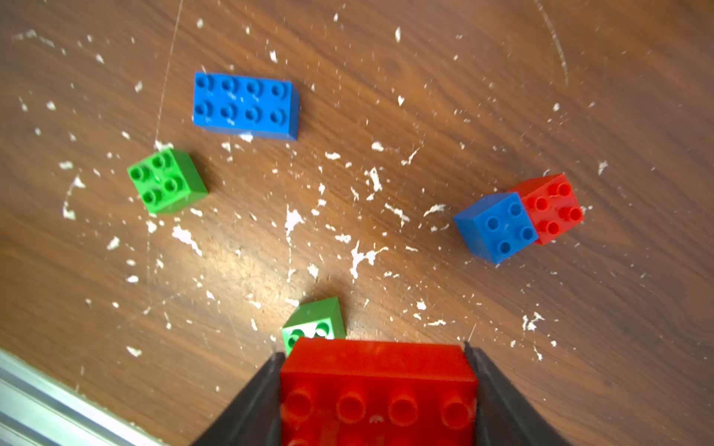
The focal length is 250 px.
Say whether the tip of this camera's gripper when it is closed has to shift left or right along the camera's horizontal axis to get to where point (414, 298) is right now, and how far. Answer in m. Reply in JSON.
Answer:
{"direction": "right", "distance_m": 0.035}

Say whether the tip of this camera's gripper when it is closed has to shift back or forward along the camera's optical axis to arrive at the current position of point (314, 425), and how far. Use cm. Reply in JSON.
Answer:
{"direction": "back", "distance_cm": 2.0}

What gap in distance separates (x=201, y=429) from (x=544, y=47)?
0.381m

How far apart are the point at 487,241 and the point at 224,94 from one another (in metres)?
0.192

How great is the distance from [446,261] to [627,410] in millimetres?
190

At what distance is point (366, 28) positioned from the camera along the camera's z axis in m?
0.184

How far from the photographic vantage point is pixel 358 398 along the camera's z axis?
0.072m

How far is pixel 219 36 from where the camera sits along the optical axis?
182 millimetres

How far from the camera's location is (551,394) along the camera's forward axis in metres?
0.202

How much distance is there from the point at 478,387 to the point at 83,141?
284 mm

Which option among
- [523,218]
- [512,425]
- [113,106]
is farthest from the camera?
[113,106]

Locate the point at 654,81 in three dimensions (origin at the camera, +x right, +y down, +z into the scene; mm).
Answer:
(220, -104, 192)

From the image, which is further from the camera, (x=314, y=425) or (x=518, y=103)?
(x=518, y=103)

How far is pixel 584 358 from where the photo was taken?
201 millimetres

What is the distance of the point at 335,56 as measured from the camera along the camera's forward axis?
0.185 m

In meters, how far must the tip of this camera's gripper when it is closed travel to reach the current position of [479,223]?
0.105

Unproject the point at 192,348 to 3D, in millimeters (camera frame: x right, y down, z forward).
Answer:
(-135, 89, 192)

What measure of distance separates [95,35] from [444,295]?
311 mm

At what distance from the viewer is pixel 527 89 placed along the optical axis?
7.48 inches

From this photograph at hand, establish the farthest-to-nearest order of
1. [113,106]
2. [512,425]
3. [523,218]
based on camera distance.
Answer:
[113,106], [523,218], [512,425]

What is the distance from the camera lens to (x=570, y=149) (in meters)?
0.193

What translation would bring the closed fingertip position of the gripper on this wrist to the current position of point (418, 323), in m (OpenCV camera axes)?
(0.039, 0.021, 0.101)

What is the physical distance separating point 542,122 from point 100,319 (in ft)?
1.194

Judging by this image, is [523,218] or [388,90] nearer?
[523,218]

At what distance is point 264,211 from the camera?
0.618 ft

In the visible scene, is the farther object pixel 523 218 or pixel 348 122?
pixel 348 122

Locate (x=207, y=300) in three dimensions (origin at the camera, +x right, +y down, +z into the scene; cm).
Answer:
(-12.3, 5.4, 19.0)
